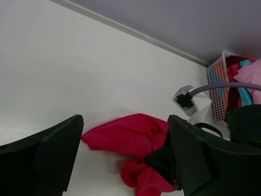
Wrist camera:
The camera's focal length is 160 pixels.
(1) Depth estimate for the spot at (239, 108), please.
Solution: I'd estimate 0.174 metres.
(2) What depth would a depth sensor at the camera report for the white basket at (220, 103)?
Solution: Estimated at 0.651 metres.
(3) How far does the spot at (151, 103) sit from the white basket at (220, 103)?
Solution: About 0.328 metres, straight-line.
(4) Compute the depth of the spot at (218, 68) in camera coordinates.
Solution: Close to 0.685 metres.
